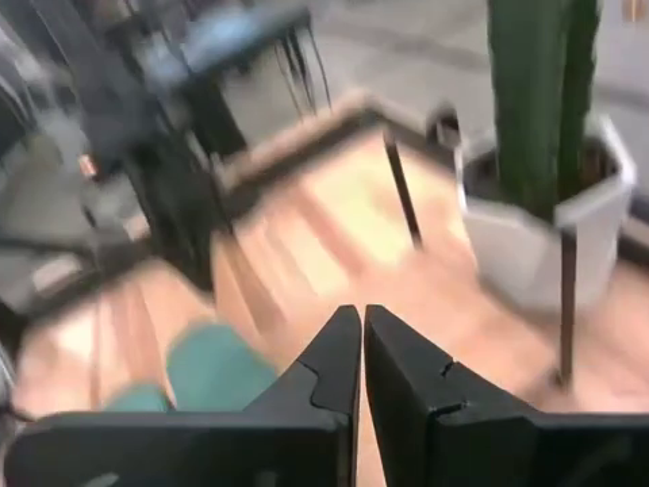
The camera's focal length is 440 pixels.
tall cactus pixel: (540, 135)
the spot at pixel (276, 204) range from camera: 729 mm
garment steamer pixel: not in this picture
